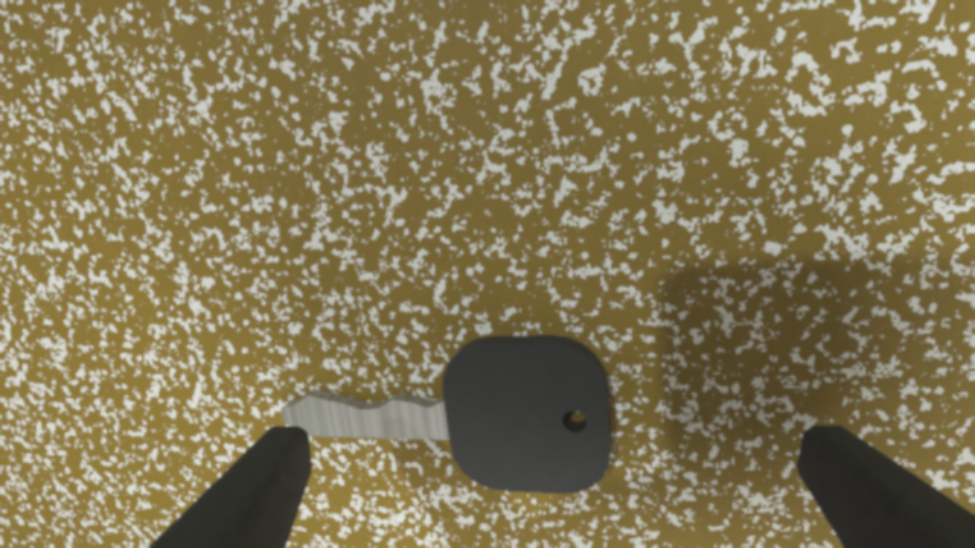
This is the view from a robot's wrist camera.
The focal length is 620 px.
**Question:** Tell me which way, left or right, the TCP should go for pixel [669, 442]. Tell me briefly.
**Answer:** Confirmed: right.

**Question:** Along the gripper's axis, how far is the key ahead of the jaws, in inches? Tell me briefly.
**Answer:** Estimated 0.6 inches.

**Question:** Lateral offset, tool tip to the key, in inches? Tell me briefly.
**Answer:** Just about 0.3 inches to the left.

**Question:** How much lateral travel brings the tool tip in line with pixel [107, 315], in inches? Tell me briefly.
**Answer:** Maybe 3.4 inches to the left.

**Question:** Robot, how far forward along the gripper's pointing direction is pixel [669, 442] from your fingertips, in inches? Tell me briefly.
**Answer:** Around 0.5 inches forward.

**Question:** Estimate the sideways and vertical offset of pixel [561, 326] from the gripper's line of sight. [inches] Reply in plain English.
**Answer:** 0.1 inches to the right and 0.4 inches up to line up with pixel [561, 326].

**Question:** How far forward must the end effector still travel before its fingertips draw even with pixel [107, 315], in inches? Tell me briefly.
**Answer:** 1.5 inches in the pointing direction.

